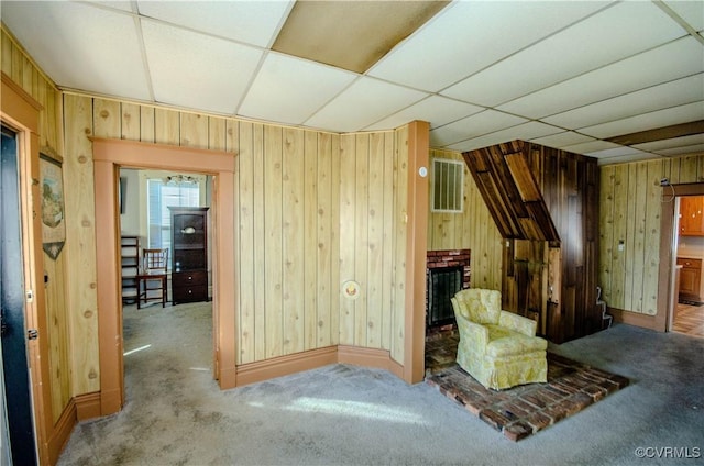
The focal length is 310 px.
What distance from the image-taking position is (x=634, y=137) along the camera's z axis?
339 centimetres

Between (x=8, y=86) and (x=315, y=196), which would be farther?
(x=315, y=196)

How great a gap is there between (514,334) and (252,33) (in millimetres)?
3234

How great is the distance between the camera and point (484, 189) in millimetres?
4340

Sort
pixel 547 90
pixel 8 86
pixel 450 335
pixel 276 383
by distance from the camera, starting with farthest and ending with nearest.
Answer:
pixel 450 335 > pixel 276 383 > pixel 547 90 > pixel 8 86

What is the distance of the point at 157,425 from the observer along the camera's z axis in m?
2.39

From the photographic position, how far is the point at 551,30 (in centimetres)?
150

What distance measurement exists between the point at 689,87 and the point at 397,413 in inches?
124

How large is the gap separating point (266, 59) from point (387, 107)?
3.57 ft

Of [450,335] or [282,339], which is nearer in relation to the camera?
[282,339]

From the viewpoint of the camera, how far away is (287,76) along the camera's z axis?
6.66ft

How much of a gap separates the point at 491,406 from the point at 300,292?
199cm

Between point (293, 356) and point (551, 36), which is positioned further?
point (293, 356)

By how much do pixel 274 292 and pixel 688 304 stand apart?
24.6ft

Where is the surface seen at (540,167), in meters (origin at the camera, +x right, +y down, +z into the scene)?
(2.25, -0.78, 3.75)

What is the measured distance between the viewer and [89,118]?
2.40 m

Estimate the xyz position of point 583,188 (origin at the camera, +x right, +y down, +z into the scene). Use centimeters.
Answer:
(319, -61, 434)

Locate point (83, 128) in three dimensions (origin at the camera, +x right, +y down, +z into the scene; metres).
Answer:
(-2.04, -0.80, 2.39)

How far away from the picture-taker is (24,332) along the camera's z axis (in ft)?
5.77

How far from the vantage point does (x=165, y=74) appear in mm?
2012

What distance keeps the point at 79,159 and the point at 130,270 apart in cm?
421

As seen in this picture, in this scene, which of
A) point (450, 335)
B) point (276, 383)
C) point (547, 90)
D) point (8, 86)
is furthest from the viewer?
point (450, 335)

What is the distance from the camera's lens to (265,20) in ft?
4.75
